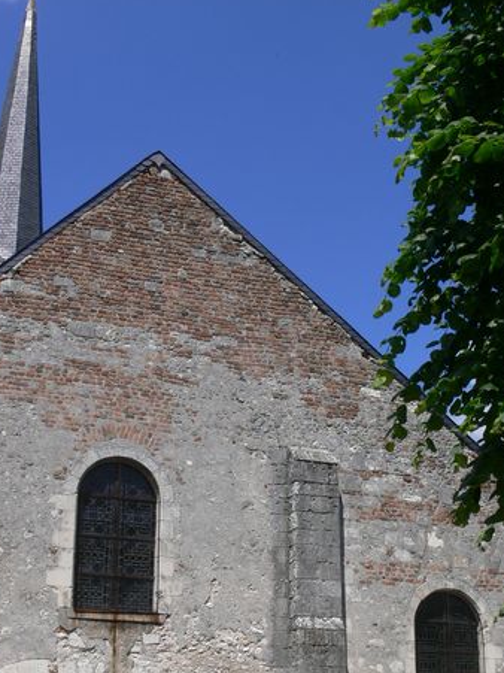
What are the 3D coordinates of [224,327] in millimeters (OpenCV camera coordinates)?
(-335, -106, 12666)

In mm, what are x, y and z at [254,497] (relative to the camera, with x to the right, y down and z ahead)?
(27, 1867, 12005)

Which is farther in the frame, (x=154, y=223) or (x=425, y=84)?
(x=154, y=223)

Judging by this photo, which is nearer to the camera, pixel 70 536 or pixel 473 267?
pixel 473 267

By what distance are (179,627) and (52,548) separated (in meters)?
1.63

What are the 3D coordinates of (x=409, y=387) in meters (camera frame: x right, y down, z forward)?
(1.05, 0.34, 6.98)

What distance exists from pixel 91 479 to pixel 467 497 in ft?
19.0

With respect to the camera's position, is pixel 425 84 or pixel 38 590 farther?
pixel 38 590

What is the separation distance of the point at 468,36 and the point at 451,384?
2.29 metres

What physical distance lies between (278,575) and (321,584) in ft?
1.65

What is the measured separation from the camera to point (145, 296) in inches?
490

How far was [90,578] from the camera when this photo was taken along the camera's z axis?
11.1 meters

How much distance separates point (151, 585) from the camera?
11328 millimetres

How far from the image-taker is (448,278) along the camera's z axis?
7229 mm

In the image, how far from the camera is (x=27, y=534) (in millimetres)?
10910

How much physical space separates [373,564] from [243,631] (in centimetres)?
185

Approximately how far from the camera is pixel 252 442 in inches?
482

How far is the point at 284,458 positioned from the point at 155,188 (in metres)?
3.72

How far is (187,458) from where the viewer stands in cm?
1187

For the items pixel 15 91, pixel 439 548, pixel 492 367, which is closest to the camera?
pixel 492 367

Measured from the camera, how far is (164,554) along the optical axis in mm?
11379

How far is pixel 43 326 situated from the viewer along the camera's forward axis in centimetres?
1183

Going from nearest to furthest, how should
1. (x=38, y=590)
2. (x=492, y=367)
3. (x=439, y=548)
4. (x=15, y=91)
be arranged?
(x=492, y=367) < (x=38, y=590) < (x=439, y=548) < (x=15, y=91)
